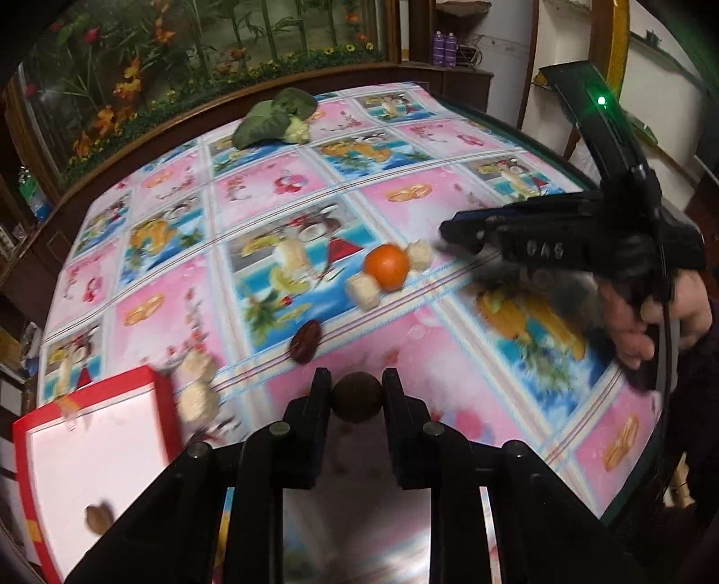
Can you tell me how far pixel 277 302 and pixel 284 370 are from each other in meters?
0.06

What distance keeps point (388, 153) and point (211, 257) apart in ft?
0.82

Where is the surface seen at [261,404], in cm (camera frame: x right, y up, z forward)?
(-5.9, -6.2, 15.7)

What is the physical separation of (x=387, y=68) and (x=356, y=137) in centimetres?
107.2

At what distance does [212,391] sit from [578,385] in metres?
0.25

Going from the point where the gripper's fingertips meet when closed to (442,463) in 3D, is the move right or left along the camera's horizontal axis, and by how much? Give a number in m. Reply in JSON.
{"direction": "right", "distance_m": 0.023}

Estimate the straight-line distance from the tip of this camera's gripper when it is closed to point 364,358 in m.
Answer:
0.04

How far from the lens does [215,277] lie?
218 mm

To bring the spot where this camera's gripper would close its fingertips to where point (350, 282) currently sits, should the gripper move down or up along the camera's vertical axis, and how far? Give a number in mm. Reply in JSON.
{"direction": "up", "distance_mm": 49}

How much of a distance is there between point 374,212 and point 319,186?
0.08m

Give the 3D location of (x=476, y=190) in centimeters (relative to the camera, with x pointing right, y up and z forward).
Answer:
(13.2, 12.5, 26.8)

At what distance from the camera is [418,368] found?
0.17 metres

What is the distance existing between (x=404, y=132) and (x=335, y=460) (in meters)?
0.43

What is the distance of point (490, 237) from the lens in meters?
0.14

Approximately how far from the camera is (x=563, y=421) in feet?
0.43

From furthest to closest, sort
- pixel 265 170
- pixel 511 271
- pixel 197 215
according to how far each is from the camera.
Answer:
pixel 265 170 → pixel 197 215 → pixel 511 271

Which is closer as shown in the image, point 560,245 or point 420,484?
point 420,484

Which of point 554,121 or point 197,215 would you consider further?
point 554,121

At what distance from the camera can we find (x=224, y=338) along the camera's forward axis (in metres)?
0.18

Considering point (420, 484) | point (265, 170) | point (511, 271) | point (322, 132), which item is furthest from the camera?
point (322, 132)

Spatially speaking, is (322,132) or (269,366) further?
(322,132)

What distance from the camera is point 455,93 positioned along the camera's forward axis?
1081mm

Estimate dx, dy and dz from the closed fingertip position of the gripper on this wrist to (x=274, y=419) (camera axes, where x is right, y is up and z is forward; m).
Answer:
(-0.049, -0.035, 0.021)

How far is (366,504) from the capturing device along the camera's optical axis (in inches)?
4.76

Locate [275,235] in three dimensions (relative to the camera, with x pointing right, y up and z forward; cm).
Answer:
(-7.4, 6.2, 23.9)

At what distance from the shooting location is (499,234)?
12.5 cm

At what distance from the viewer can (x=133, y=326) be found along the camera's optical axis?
19.5cm
